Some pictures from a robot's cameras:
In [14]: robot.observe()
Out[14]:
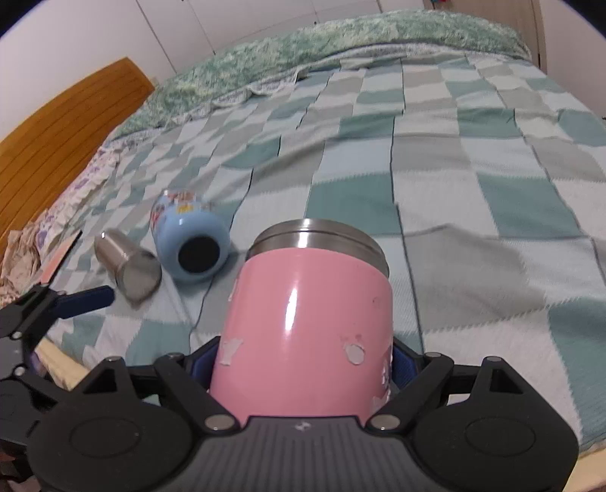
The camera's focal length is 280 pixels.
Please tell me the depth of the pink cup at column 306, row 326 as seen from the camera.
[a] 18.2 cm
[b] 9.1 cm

b

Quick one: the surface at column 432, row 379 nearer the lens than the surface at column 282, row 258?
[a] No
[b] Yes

b

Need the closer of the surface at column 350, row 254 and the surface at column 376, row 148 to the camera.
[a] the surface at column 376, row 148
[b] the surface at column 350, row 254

b

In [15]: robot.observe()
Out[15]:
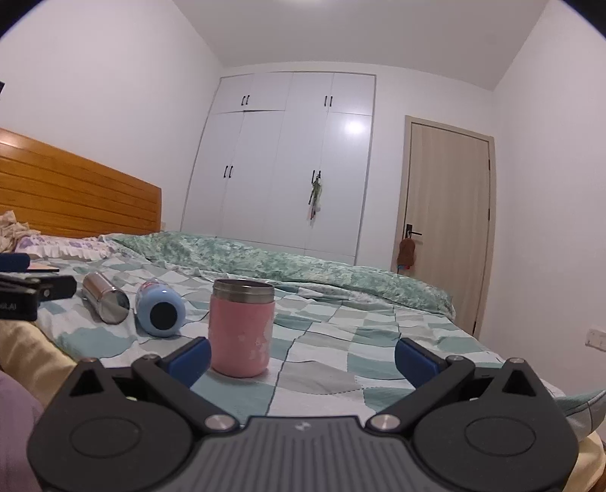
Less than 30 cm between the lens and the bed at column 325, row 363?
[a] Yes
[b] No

b

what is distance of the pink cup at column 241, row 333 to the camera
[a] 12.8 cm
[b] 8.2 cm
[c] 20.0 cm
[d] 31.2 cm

d

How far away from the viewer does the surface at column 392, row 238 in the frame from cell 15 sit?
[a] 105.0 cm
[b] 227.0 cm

b

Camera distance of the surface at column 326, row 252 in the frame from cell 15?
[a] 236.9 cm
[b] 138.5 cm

a

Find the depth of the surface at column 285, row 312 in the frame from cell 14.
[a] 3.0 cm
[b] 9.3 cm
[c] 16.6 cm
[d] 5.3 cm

b

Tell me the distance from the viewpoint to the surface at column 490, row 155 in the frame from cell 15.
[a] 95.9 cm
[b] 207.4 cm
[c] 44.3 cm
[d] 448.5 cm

b

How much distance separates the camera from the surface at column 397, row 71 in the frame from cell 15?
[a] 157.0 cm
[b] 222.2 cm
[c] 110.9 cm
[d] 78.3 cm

b

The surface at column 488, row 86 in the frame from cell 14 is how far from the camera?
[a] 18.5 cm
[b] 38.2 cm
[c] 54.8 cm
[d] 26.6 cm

b

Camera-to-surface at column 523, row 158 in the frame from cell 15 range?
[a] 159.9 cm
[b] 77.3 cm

a

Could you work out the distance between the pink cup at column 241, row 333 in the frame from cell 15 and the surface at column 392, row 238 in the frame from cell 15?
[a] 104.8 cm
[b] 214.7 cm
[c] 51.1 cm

b

